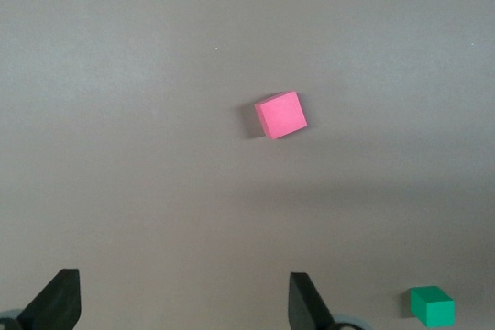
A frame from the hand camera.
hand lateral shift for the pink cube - 12.6 centimeters to the right
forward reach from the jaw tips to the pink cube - 40.3 centimeters
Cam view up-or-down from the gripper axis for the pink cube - up
